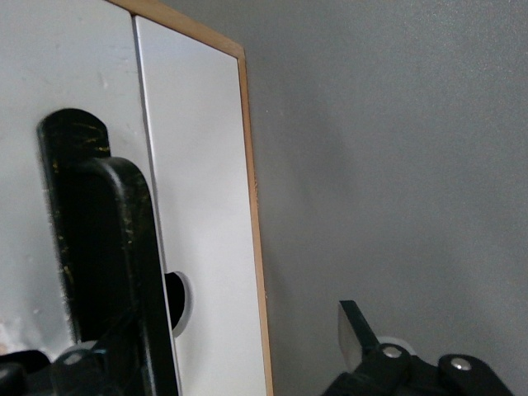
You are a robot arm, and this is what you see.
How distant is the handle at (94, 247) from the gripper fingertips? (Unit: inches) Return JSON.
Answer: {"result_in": 3.2}
